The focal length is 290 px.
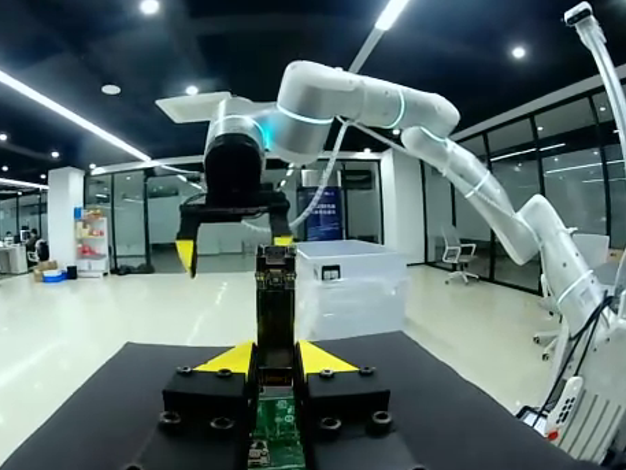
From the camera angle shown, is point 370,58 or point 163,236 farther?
point 163,236

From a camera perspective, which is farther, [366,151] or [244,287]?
[366,151]

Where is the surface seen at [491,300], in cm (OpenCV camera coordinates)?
(233.8, 84.0, 317.2)

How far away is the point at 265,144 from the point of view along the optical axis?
0.48m

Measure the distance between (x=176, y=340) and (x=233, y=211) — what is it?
244.0 centimetres

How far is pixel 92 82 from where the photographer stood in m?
2.20

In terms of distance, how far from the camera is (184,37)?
6.446ft

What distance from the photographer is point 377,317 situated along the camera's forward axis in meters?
2.41

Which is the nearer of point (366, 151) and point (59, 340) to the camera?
point (59, 340)

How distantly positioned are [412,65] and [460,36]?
73.3cm

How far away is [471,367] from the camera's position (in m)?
1.72

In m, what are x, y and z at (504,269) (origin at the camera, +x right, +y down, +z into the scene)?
(3.296, 0.573, 4.117)

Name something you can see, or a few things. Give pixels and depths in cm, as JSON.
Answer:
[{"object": "optical module", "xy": [278, 293], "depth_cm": 11.2}]

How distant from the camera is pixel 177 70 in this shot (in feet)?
8.12

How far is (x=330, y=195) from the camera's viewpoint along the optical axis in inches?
201.67

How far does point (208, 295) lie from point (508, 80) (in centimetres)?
498.4

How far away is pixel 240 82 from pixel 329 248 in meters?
2.17

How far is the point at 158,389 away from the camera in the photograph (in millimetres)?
398
